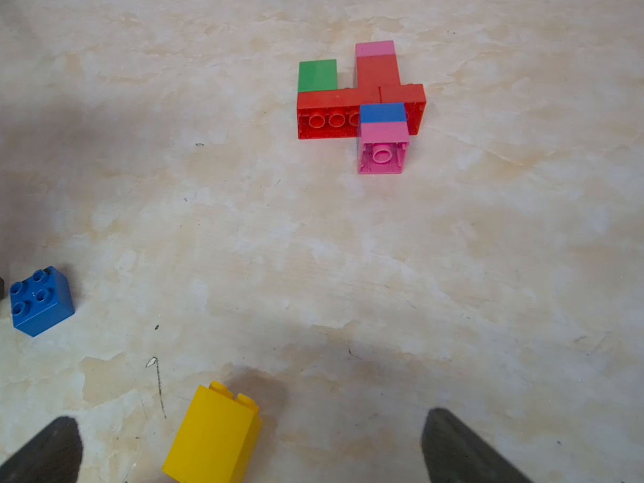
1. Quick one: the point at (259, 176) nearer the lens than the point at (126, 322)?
No.
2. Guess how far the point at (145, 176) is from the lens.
0.289 m.
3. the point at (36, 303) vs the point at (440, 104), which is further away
The point at (440, 104).
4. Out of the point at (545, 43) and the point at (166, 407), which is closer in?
The point at (166, 407).
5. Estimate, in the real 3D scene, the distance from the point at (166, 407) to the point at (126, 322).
0.062 m.
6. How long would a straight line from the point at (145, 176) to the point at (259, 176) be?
0.103 m.
